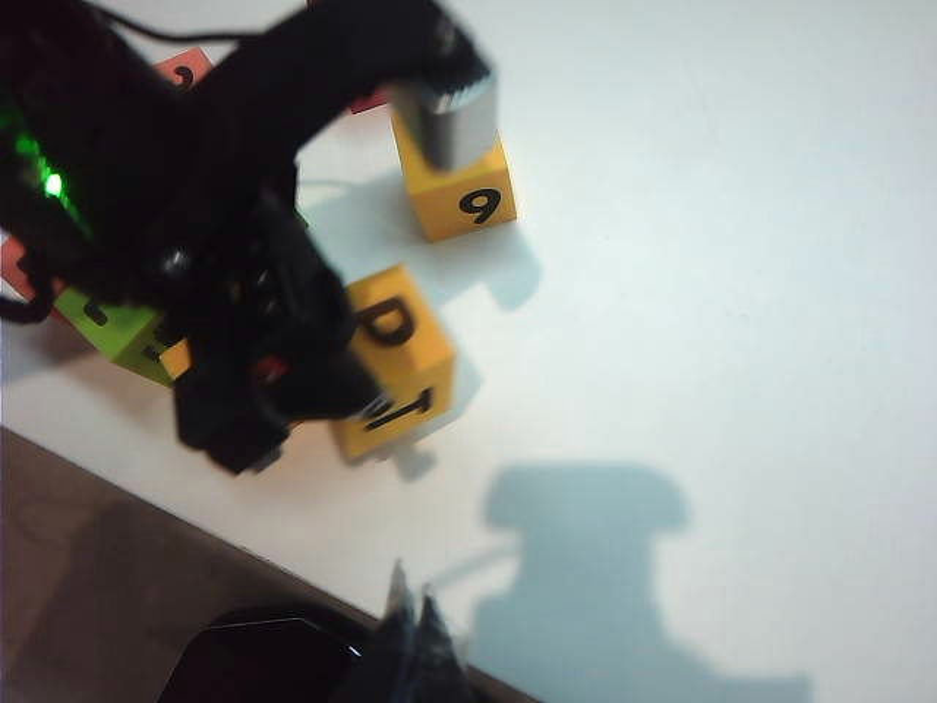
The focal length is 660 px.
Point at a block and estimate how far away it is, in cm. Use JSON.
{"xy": [398, 340], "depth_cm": 26.0}
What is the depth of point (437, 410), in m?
0.30
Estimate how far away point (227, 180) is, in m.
0.17
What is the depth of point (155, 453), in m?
0.35
